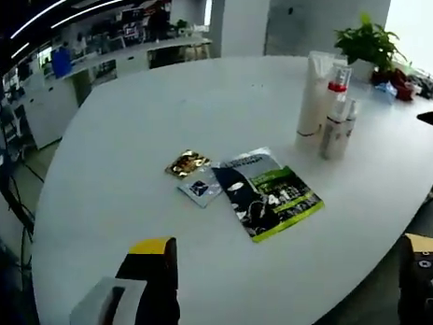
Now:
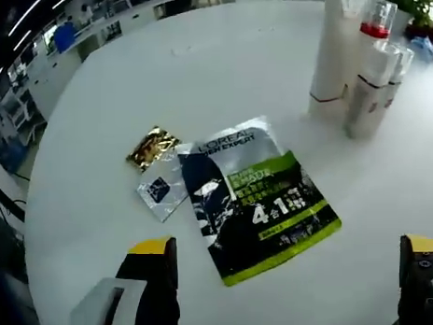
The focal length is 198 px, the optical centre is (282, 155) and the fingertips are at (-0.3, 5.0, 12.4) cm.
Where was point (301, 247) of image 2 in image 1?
[299, 217]
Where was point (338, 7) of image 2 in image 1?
[314, 75]
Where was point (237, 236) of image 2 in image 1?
[259, 212]
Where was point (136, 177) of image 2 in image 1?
[177, 181]
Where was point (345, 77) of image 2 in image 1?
[319, 120]
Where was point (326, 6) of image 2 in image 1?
[308, 75]
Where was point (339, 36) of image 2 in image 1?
[315, 94]
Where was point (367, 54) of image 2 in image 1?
[332, 103]
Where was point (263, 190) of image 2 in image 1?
[273, 186]
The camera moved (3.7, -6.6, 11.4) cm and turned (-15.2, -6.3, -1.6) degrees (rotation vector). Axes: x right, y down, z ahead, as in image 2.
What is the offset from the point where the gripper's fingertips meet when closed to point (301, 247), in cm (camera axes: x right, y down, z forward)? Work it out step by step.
In image 1: (299, 217)
Lens distortion: small
With the camera's turn undone = (299, 217) rotated by (15.2, 6.3, 1.6) degrees = (319, 164)
Disparity in y = 164 − 247 = -83 px
Pixels from centre = 164 − 155 = 9 px
Depth = (focal length × move down − pixels from centre × move ahead) / disparity = (198 × (-6.6) − 9 × 11.4) / (-83) = (-1306.8 − 102.6) / (-83) = -1409.4 / (-83) = 17.0 cm
Right of the camera ≈ 1.8 cm
Down from the camera ≈ 8.6 cm
Offset = (right, down, depth) − fingertips = (1.8, 8.6, 17.0) − (-0.3, 5.0, 12.4) = (2.1, 3.6, 4.6) cm
Between the fingers? no
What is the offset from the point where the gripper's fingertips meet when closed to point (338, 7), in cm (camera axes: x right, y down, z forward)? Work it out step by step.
In image 1: (314, 75)
Lens distortion: too large to triangulate
Estimated depth ≈ 14.0 cm
Right of the camera ≈ 5.1 cm
Down from the camera ≈ -13.6 cm
Offset = (right, down, depth) − fingertips = (5.1, -13.6, 14.0) − (-0.3, 5.0, 12.4) = (5.4, -18.6, 1.6) cm
Between the fingers? no
